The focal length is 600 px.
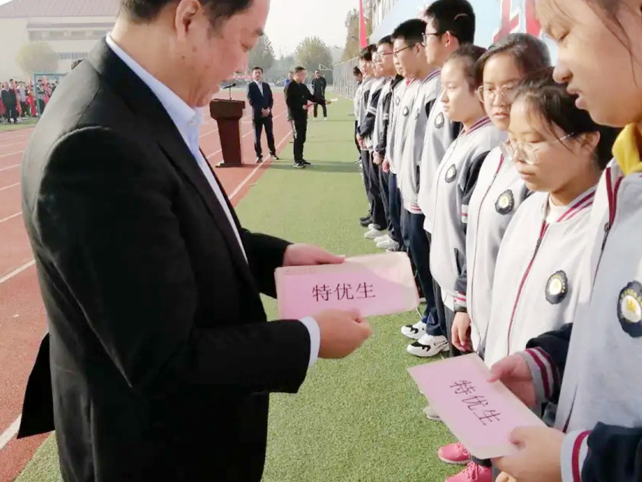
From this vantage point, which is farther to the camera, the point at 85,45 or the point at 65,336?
the point at 85,45

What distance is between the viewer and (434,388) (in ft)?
3.99

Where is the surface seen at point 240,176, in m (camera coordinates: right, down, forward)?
(-1.33, -1.07, 9.94)

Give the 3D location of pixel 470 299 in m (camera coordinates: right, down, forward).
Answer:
(0.54, 0.21, 2.16)

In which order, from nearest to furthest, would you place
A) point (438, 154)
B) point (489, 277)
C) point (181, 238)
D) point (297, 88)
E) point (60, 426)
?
point (181, 238) < point (60, 426) < point (489, 277) < point (438, 154) < point (297, 88)

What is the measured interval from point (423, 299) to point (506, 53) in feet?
8.07

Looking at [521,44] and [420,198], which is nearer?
[521,44]

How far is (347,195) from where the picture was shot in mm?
8136

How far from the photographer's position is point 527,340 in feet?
5.16

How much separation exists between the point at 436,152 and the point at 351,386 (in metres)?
1.38

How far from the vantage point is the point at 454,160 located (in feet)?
8.77

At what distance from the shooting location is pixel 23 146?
54.7 feet

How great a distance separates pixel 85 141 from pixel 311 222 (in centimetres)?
566

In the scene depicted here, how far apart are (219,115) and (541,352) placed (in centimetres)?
953

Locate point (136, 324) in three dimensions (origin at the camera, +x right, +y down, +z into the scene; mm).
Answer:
(-313, 141, 1021)

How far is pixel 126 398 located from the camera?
1200 millimetres

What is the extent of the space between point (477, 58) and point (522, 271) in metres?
1.39

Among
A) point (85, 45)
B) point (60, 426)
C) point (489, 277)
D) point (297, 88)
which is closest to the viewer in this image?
point (60, 426)

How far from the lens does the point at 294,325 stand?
1177 mm

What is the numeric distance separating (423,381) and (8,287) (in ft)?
15.9

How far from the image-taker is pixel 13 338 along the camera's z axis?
4115 mm

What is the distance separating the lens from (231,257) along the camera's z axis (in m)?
1.23

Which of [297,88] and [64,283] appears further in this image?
[297,88]
